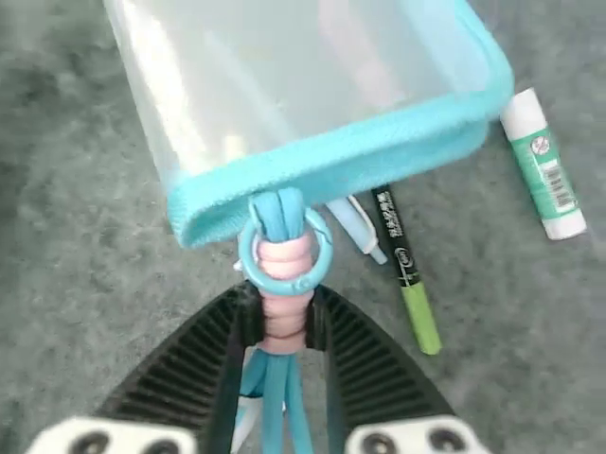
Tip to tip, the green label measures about 0.047 meters.
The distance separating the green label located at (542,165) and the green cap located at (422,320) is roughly 0.108 meters.
